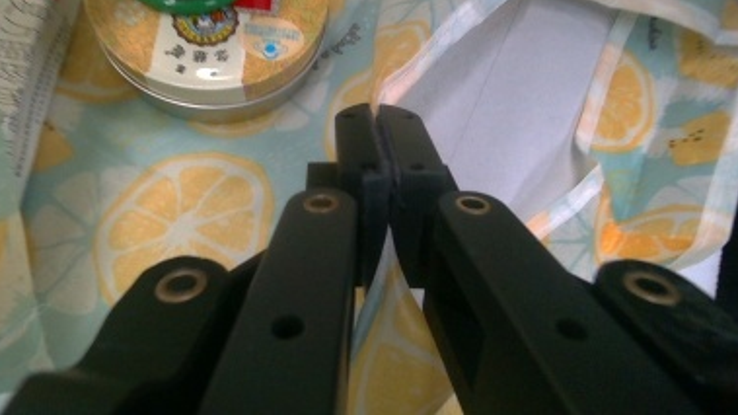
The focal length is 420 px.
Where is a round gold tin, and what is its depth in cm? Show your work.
Location: (217, 65)
Edge pixels: (96, 35), (322, 35)
Span in the image = 322 − 96 = 226 px
Physical span ≈ 6.5 cm
Depth = focal length × physical span ÷ span in the image = 420 × 6.5 ÷ 226 = 12.1 cm
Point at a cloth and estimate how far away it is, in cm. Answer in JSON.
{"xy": [567, 55], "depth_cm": 17.9}
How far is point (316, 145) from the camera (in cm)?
14.5
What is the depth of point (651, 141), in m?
0.173
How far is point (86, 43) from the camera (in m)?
0.140
